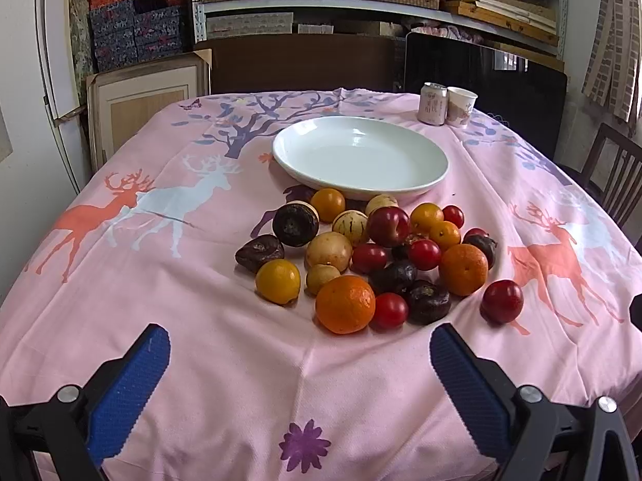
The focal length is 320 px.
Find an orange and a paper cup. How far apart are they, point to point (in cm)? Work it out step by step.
Orange: at (345, 300), depth ≈ 22.8 cm
Paper cup: at (460, 100), depth ≈ 59.4 cm
Difference across the image ≈ 47.8 cm
Depth difference = 59.4 − 22.8 = 36.6 cm
Total distance = √(difference across the image² + depth difference²) = √(47.8² + 36.6²) = 60.2 cm
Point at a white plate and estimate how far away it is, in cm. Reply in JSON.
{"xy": [365, 158], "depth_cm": 47.2}
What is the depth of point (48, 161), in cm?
107.5
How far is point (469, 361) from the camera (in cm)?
7.8
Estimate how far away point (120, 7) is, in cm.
107.5
